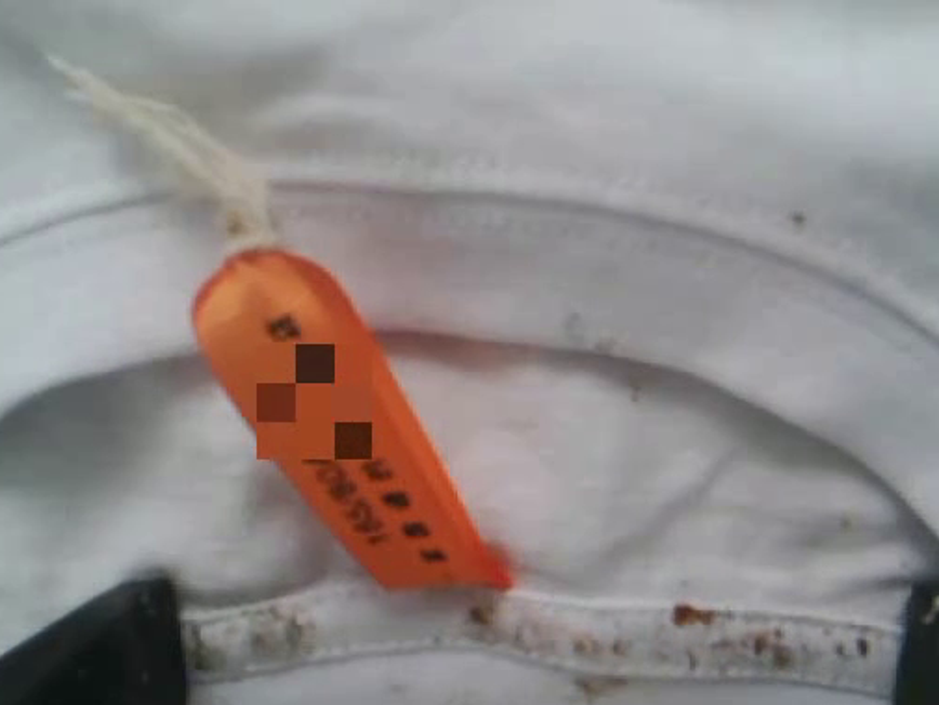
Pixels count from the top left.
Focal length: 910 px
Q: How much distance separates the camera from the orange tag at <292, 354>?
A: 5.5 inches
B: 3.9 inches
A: B
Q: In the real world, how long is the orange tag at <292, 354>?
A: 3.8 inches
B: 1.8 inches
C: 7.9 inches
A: B
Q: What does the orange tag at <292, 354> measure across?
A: 0.6 inches
